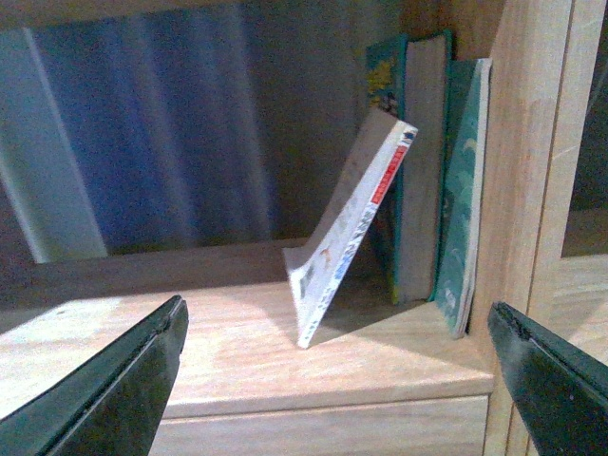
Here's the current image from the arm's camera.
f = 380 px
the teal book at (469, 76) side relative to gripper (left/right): right
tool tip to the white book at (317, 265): 267 millimeters
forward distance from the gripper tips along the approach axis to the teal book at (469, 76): 203 millimeters
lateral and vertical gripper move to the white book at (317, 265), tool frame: right: 6 millimeters, down: 143 millimeters
